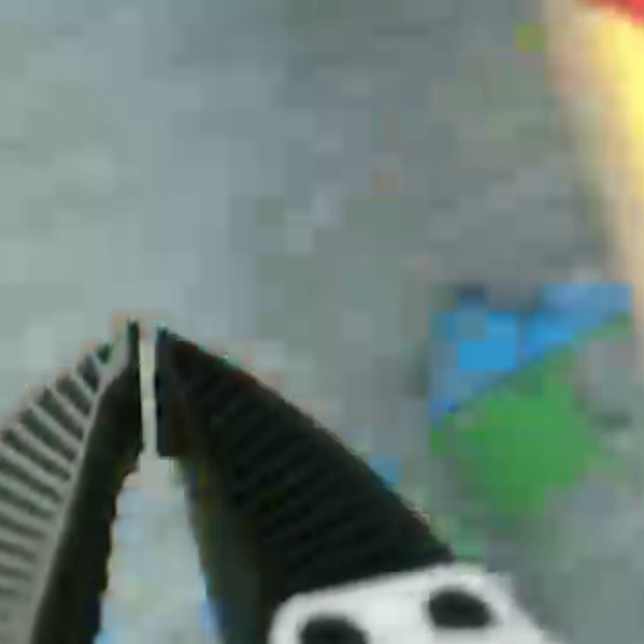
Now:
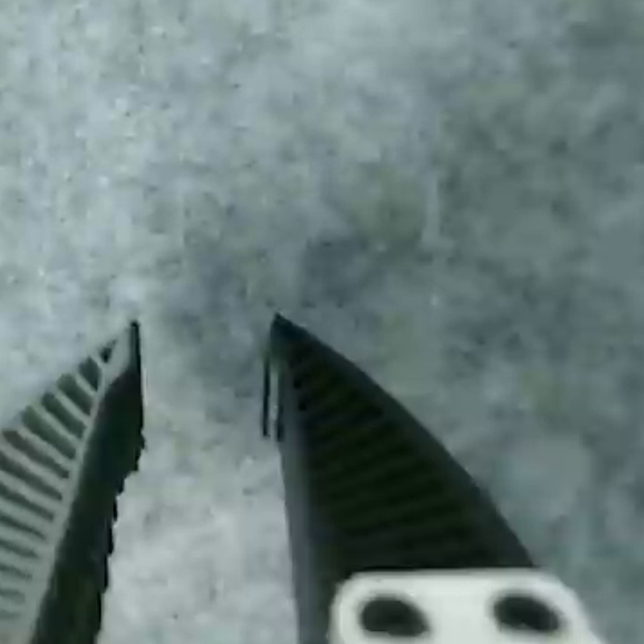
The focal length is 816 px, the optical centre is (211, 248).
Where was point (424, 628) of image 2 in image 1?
on the gripper
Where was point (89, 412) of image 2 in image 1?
on the gripper
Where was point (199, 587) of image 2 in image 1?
out of view
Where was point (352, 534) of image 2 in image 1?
on the gripper
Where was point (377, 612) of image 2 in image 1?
on the gripper
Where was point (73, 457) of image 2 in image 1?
on the gripper
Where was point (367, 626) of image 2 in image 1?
on the gripper
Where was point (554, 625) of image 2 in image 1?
on the gripper
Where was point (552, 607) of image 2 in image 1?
on the gripper
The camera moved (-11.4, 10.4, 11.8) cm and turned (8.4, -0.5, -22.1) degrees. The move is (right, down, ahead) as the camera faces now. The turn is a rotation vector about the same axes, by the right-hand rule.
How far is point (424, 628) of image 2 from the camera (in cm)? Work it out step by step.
Match in image 1: it moves with the camera, so can't triangulate
Estimated depth ≈ 7.1 cm
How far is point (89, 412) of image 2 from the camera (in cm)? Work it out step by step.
Match in image 1: it moves with the camera, so can't triangulate
Estimated depth ≈ 10.3 cm
